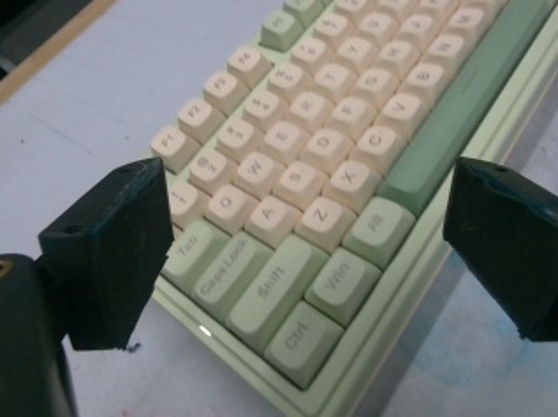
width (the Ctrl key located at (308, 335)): 17 millimetres.
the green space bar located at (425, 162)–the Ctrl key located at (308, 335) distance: 74 millimetres.
